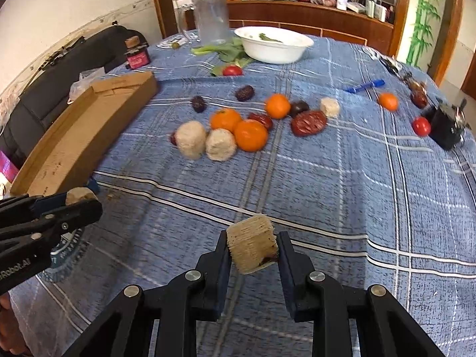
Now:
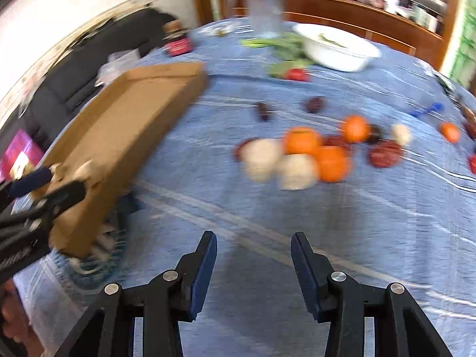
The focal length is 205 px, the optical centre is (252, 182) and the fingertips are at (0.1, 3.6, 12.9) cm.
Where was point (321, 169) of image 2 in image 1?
[239, 140]
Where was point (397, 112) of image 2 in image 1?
[329, 90]
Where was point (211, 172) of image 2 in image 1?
[152, 155]
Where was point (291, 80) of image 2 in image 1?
[227, 76]
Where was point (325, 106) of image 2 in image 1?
[257, 93]
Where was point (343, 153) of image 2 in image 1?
[260, 125]
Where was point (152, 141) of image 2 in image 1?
[111, 140]
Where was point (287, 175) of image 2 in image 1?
[210, 149]
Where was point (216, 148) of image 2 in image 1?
[159, 138]
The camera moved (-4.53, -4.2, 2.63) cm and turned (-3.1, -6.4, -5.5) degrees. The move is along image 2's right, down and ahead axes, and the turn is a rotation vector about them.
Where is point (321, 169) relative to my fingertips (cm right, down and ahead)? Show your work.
In image 1: (239, 140)
Lens distortion: small
With the camera's turn undone = (239, 140) rotated by (3.1, 6.4, 5.5) degrees = (267, 128)
Parallax in x = 267 - 321 = -54 px
Pixels from centre = 267 - 252 = 15 px
Depth = (focal length × move right - pixels from centre × move ahead) / parallax = (205 × (-4.53) - 15 × 2.63) / (-54) = (-928.65 - 39.45) / (-54) = -968.1 / (-54) = 17.9 cm
Right of the camera ≈ 6.3 cm
Down from the camera ≈ -1.2 cm
From the fingertips = (right, down, depth) - fingertips = (6.3, -1.2, 17.9) - (0.1, 3.6, 12.9) = (6.2, -4.8, 5.0) cm
Is that point where the fingertips would close? no
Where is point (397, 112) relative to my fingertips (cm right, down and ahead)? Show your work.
In image 1: (329, 90)
Lens distortion: too large to triangulate
Estimated depth ≈ 21.1 cm
Right of the camera ≈ 19.2 cm
Down from the camera ≈ -9.4 cm
From the fingertips = (right, down, depth) - fingertips = (19.2, -9.4, 21.1) - (0.1, 3.6, 12.9) = (19.1, -13.0, 8.2) cm
Is that point where the fingertips would close? no
